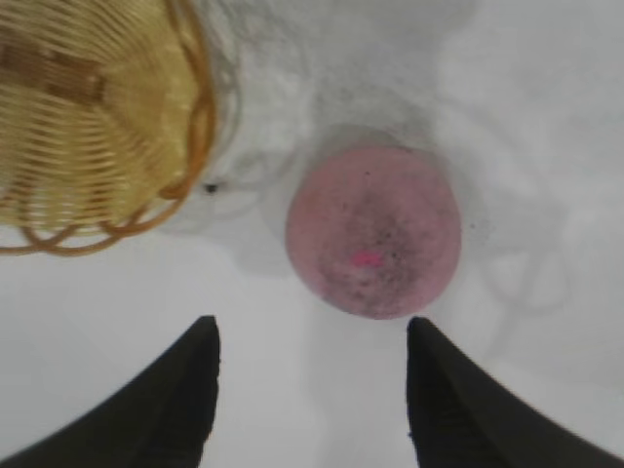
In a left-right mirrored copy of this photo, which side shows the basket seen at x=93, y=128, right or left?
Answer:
right
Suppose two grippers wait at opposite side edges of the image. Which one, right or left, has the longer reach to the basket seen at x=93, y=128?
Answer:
right
